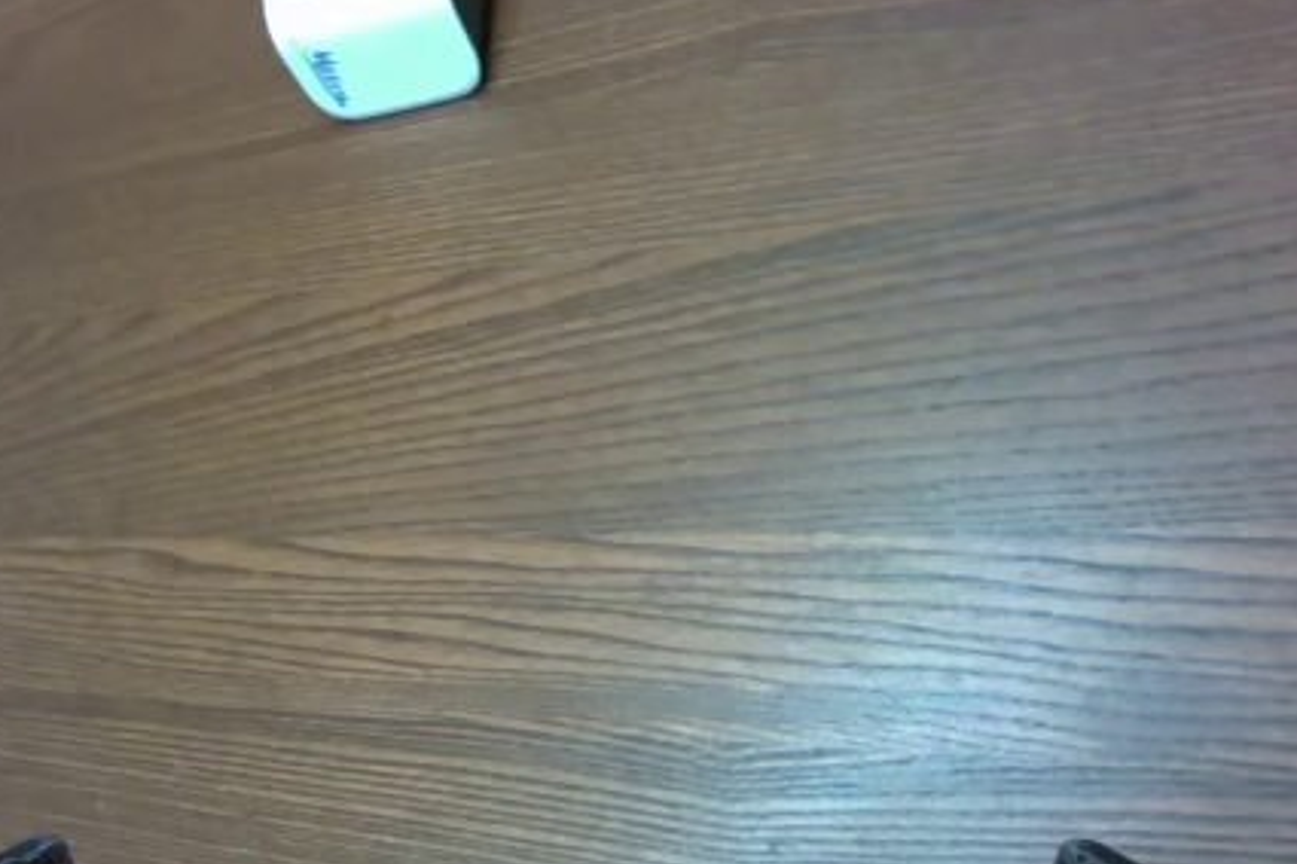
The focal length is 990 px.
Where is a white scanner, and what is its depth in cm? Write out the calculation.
Pixel: (376, 44)
Endpoints: (279, 51), (483, 51)
Apparent span = 483 - 279 = 204 px
Physical span ≈ 9.3 cm
Distance = focal length × physical span / apparent span = 990 × 9.3 / 204 = 45.1 cm
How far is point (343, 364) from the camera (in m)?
0.442
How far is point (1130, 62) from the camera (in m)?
0.348
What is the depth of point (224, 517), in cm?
44.3
